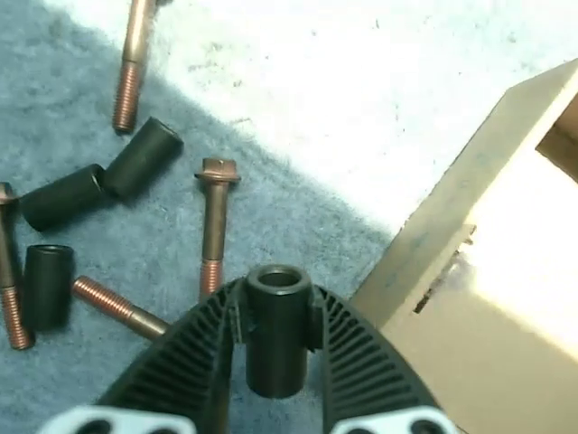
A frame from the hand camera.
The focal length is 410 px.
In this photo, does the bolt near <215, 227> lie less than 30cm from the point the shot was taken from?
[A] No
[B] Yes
B

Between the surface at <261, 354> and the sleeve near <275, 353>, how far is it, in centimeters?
0.5cm

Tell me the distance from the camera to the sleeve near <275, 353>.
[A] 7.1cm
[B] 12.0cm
B

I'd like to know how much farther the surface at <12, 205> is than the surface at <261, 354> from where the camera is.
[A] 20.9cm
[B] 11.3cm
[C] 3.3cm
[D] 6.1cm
D

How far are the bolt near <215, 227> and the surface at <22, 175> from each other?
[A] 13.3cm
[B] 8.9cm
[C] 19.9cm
B

